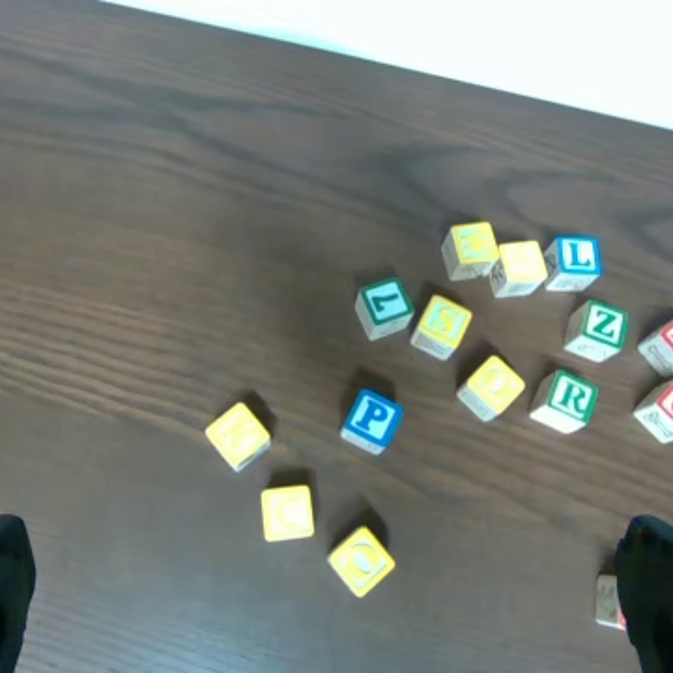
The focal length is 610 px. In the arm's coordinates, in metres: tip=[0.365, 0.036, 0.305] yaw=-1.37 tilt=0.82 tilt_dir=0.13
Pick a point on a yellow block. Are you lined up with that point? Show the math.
Yellow block: at (288, 524)
Going straight down, the gripper lands at: (280, 564)
Gap right in the image ≈ 0.004 m
Gap up in the image ≈ 0.023 m
Image right, in the arm's axes = (cos(yaw), sin(yaw)) = (cos(-1.37), sin(-1.37)) = (0.199, -0.980)
Image up, in the arm's axes = (-sin(yaw), cos(yaw)) = (0.980, 0.199)
Move = gap right × image right + gap up × image up = 0.004 × (0.199, -0.980) + 0.023 × (0.980, 0.199) = (0.023, 0.001) m
New position = tip + move = (0.365, 0.036) + (0.023, 0.001) = (0.388, 0.037) m
Distance to move = √(0.023² + 0.001²) = 0.023 m
Lined up (within 0.02 m)? 0.023 ≥ 0.02, so no
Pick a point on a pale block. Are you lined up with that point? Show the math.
Pale block: at (468, 249)
Going straight down, the gripper lands at: (280, 564)
Gap right in the image ≈ 0.128 m
Gap up in the image ≈ 0.213 m
Image right, in the arm's axes = (cos(yaw), sin(yaw)) = (cos(-1.37), sin(-1.37)) = (0.199, -0.980)
Image up, in the arm's axes = (-sin(yaw), cos(yaw)) = (0.980, 0.199)
Move = gap right × image right + gap up × image up = 0.128 × (0.199, -0.980) + 0.213 × (0.980, 0.199) = (0.234, -0.083) m
New position = tip + move = (0.365, 0.036) + (0.234, -0.083) = (0.599, -0.047) m
Distance to move = √(0.234² + (-0.083)²) = 0.248 m
Lined up (within 0.02 m)? 0.248 ≥ 0.02, so no
